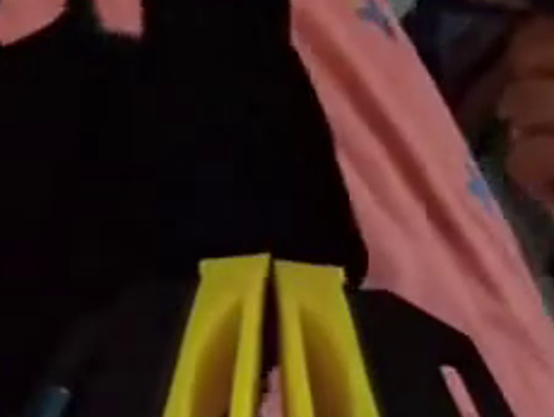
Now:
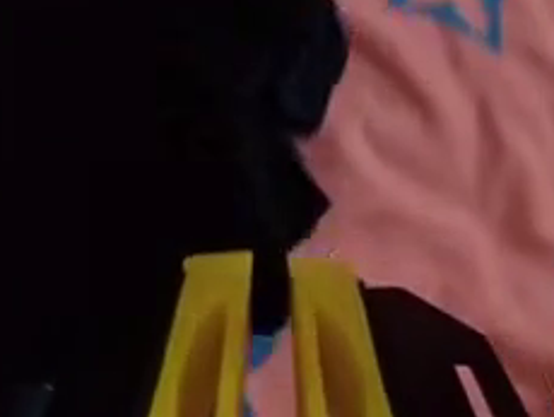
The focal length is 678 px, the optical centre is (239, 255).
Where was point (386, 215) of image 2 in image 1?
out of view
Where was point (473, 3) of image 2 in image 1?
hidden
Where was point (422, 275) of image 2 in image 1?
out of view
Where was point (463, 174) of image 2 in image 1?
out of view
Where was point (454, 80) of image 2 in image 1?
out of view
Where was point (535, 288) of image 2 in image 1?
out of view
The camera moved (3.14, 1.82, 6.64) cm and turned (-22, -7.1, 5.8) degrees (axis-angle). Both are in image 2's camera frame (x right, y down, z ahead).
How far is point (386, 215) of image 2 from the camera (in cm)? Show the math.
Same point in image 1: out of view, so can't triangulate
Depth by eye: about 21.7 cm
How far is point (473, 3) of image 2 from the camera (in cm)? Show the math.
Same point in image 1: hidden, so can't triangulate
Depth by eye: about 25.1 cm
